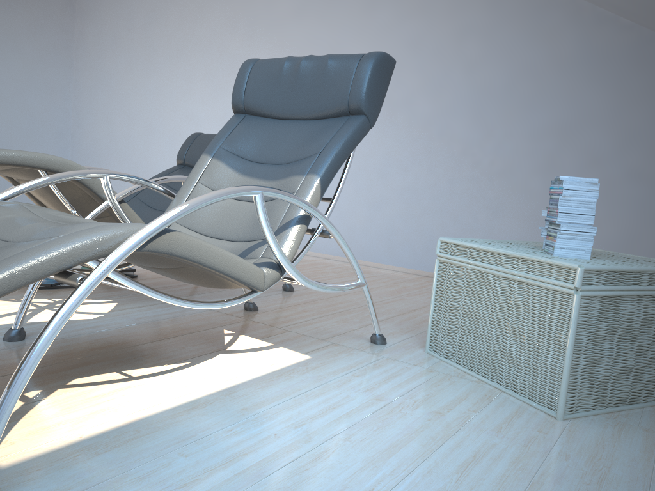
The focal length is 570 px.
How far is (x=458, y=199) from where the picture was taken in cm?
456

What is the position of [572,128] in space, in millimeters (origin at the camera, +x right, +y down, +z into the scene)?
(1758, -837, 4066)

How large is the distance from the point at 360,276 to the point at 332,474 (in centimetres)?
106

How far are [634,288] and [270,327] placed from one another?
1523 millimetres

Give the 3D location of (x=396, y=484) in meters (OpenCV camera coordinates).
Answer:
(0.17, 0.57, 1.35)

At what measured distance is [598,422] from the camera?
73.2 inches

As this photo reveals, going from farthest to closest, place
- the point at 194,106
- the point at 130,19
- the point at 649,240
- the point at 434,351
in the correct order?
the point at 130,19 → the point at 194,106 → the point at 649,240 → the point at 434,351

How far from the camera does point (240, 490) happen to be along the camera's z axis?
1.27m

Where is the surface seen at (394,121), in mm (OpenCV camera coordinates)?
(575, -1060, 4832)

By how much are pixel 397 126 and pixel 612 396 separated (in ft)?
10.7

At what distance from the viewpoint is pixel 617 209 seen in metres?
3.93

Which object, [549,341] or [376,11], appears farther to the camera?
[376,11]

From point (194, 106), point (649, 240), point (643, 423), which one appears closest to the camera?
point (643, 423)

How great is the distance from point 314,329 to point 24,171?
55.8 inches

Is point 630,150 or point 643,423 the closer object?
point 643,423

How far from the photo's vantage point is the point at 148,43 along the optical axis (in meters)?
6.49

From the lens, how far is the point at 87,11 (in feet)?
23.3

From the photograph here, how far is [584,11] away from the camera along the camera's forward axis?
13.1ft

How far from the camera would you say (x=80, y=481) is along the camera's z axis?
4.08 ft

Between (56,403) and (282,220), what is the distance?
0.92 metres

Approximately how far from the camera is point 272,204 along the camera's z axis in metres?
2.14

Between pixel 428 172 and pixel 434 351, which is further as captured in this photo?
pixel 428 172

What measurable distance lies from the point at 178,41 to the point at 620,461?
5.98 m
